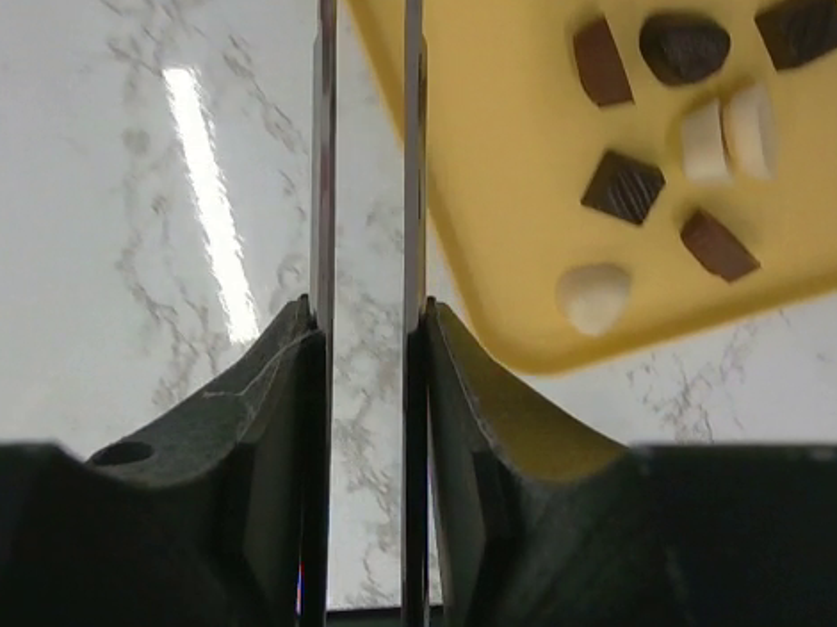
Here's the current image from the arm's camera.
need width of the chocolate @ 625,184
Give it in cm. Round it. 3 cm
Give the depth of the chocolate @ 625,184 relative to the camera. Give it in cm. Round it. 29 cm
